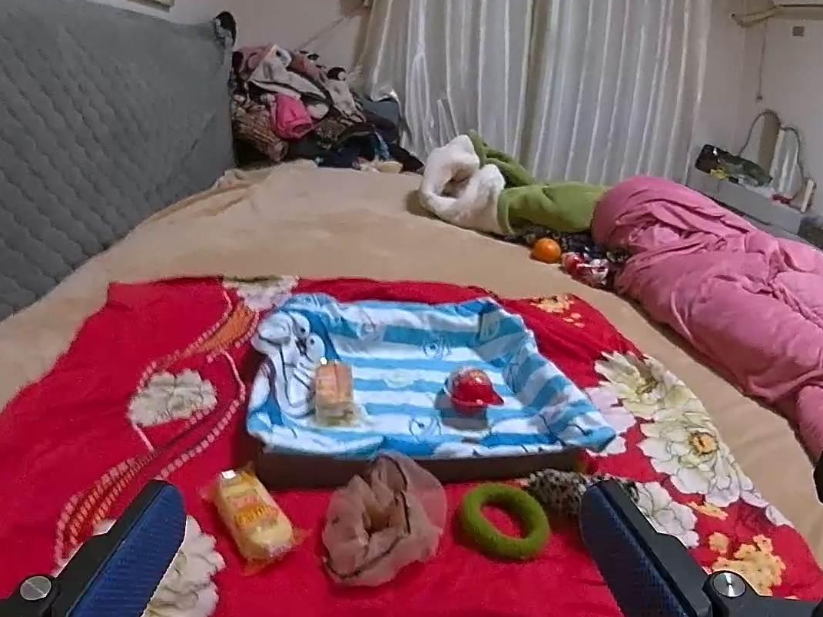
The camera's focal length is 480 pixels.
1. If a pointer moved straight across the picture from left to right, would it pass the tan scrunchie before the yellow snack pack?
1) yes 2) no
2
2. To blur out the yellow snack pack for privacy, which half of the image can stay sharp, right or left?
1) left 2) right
2
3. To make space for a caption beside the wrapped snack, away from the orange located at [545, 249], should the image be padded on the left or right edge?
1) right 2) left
2
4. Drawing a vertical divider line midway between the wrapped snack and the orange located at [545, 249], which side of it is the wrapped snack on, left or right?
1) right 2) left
2
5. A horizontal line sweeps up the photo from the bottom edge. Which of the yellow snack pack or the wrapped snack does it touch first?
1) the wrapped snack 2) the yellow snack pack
2
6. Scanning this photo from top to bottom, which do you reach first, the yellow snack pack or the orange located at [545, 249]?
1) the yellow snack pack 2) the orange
2
